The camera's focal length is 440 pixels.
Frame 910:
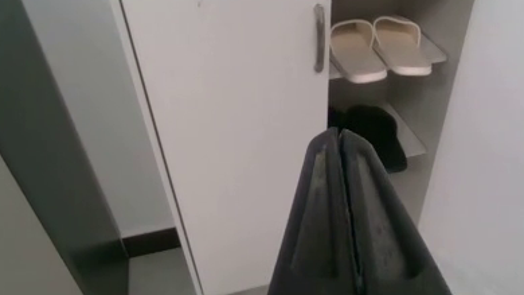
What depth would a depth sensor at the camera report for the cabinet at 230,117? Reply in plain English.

I'd say 651 millimeters.

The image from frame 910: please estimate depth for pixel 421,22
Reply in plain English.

818 millimeters from the camera.

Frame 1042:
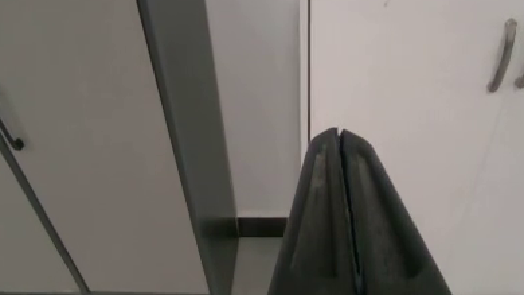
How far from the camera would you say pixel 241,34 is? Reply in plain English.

It's roughly 871 millimeters from the lens.

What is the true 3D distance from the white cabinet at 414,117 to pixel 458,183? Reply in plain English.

roughly 155 millimeters

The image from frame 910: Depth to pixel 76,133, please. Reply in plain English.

Its depth is about 946 millimeters.

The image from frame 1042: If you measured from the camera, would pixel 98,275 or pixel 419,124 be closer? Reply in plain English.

pixel 419,124

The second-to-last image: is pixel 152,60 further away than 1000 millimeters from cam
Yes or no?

no

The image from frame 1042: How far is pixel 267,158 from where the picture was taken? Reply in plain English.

Close to 1056 millimeters.

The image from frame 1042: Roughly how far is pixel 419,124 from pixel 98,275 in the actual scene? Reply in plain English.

Around 688 millimeters, point to point.

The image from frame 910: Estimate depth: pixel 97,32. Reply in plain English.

845 millimeters, roughly.

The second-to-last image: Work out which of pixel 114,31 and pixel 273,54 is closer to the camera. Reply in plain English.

It looks like pixel 273,54 is nearer.

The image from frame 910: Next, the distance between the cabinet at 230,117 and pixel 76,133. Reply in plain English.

I'd say 445 millimeters.

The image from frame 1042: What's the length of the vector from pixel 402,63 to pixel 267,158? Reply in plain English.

Estimated: 544 millimeters.

